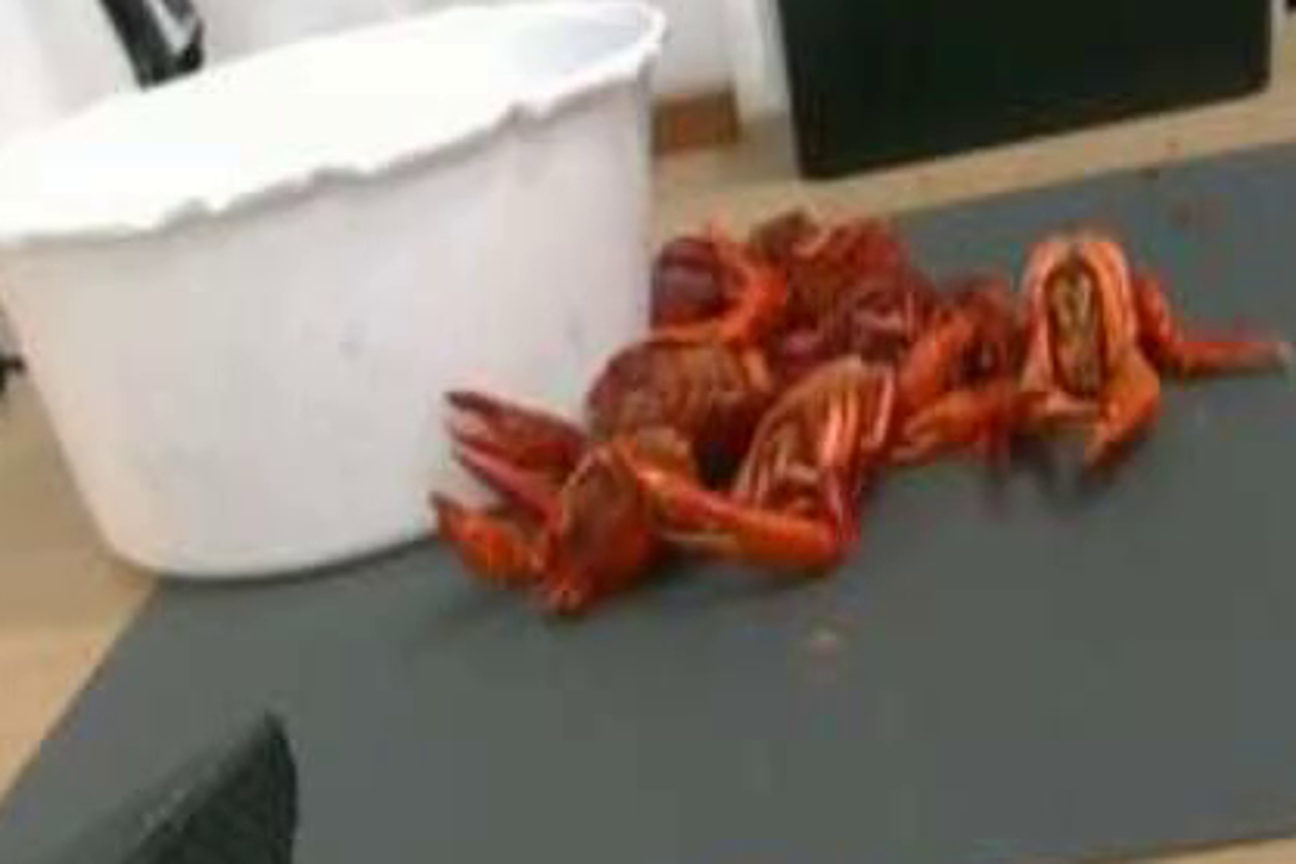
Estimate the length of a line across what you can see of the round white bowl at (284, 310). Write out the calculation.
Real span ~ 18.5 cm
Opposite edges: (35, 383), (650, 204)
Apparent span = sqrt((650 - 35)**2 + (383 - 204)**2) = 641 px
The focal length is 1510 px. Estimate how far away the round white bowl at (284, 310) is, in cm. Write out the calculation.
Distance = focal length * real span / apparent span = 1510 * 18.5 / 641 = 43.6 cm
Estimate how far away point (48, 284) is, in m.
0.41
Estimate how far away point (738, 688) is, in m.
0.35
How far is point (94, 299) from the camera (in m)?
0.41
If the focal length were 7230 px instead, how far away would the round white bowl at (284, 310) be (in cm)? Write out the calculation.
Distance = focal length * real span / apparent span = 7230 * 18.5 / 641 = 208.7 cm
